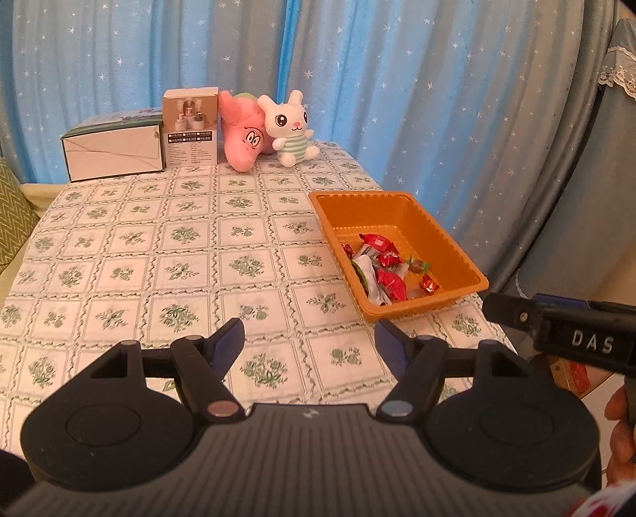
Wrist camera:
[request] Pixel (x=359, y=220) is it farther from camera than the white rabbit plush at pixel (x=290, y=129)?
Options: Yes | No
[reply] No
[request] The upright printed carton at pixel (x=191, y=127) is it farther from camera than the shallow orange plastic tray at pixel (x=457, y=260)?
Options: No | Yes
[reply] Yes
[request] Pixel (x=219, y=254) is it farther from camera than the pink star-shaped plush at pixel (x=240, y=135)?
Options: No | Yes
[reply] No
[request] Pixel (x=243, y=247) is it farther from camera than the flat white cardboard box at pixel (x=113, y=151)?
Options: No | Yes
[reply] No
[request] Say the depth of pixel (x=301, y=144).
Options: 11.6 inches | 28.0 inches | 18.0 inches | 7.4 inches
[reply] 28.0 inches
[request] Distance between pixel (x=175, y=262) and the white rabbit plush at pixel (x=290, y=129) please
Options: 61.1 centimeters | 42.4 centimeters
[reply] 42.4 centimeters
